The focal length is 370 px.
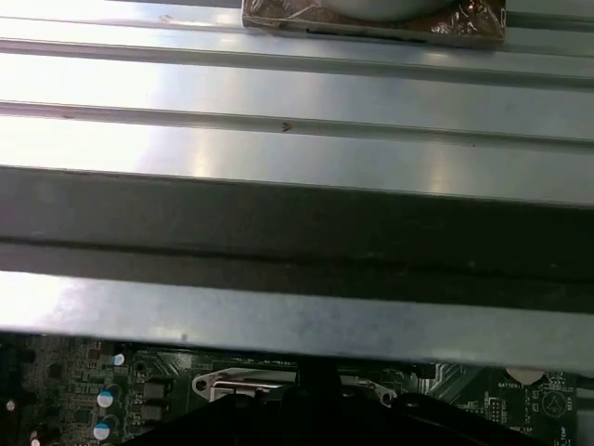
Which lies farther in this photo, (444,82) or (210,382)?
(444,82)

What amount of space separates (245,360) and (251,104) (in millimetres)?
147

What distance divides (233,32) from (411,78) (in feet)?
0.375

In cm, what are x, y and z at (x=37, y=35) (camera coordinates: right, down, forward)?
(-15.9, -11.8, 22.6)

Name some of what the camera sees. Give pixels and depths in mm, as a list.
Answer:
- ribbed metal table (297, 103): 224 mm

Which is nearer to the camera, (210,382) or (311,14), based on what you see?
(210,382)

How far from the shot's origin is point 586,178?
22.0 cm

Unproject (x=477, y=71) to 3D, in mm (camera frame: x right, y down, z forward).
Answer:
(114, -97, 228)

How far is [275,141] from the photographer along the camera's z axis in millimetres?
224

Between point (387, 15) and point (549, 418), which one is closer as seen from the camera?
point (549, 418)

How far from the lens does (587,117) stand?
0.742 feet

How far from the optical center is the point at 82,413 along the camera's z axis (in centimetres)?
18.2

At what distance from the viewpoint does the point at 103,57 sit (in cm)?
22.7

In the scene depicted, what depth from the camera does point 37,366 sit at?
0.606 ft

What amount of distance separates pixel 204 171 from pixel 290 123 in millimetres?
60

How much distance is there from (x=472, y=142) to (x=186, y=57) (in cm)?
18.5

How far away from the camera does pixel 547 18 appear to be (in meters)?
0.232

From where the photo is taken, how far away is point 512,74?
0.746ft
